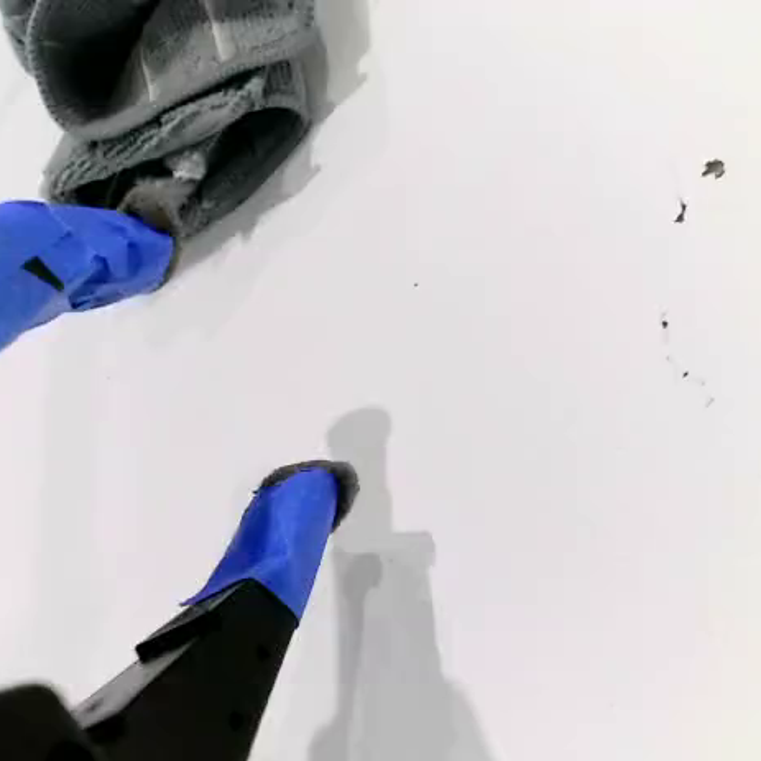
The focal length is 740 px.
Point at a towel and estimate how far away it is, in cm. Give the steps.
Pixel: (176, 97)
Edge pixels: (55, 119), (309, 119)
Apparent size = 309 - 55 = 254 px
Real size ≈ 6.8 cm
Depth = focal length · real size / apparent size = 740 · 6.8 / 254 = 19.8 cm
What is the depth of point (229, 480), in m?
0.198
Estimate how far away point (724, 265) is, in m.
0.125
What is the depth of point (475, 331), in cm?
15.5
